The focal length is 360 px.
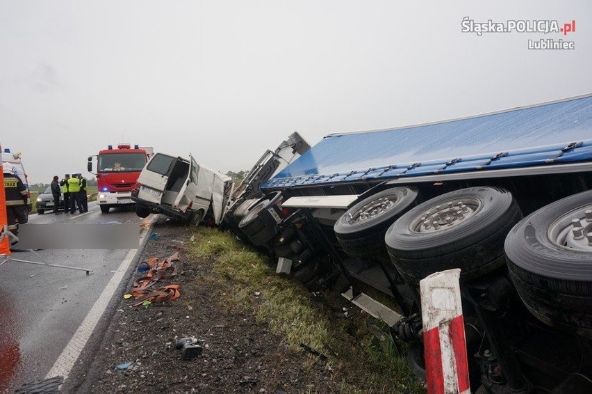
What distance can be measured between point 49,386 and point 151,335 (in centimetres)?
75

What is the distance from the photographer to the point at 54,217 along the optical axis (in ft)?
44.7

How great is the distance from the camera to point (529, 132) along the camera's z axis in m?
3.46

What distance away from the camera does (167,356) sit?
104 inches

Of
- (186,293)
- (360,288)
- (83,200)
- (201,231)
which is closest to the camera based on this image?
(186,293)

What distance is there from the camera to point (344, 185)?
15.8 ft

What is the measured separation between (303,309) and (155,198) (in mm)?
6600

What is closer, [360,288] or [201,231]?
[360,288]

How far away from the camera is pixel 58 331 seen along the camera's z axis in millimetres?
3262

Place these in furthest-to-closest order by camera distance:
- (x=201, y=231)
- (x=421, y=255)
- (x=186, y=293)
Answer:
(x=201, y=231) > (x=186, y=293) > (x=421, y=255)

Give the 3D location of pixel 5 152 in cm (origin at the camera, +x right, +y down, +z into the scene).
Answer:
(-644, -98, 789)

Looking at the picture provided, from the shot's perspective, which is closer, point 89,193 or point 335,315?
point 335,315

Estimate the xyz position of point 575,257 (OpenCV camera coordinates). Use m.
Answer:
(1.21, 0.26, 1.54)

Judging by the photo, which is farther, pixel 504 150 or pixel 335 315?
pixel 335 315

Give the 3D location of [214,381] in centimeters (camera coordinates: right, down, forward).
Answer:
(-54, 122, 237)

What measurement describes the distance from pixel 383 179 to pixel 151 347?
112 inches

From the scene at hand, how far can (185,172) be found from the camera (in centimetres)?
1050

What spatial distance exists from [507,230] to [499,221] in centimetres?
7

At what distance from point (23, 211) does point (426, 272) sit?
21.7 ft

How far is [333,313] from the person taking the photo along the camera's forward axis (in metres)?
4.65

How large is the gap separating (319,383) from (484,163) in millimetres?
2232

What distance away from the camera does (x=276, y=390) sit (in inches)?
93.2

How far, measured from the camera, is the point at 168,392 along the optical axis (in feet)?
7.27
